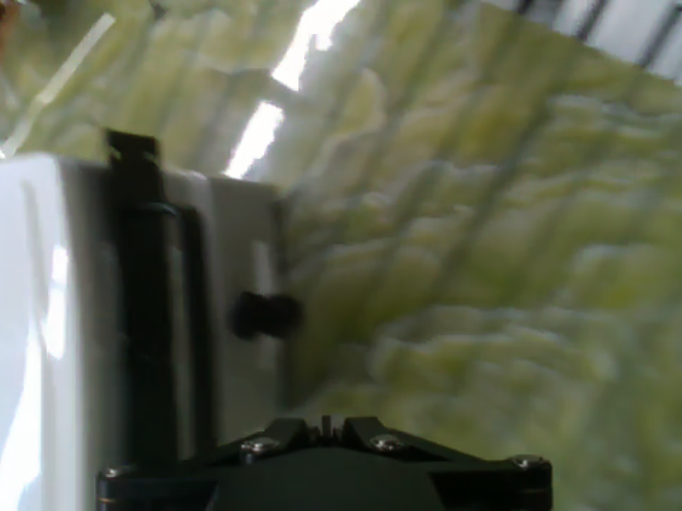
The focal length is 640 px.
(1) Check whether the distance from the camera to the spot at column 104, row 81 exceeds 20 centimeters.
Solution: Yes
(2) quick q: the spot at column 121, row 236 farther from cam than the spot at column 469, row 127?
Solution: No
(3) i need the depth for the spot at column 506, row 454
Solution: 40.2 centimeters
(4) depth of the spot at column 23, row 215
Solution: 25.8 centimeters
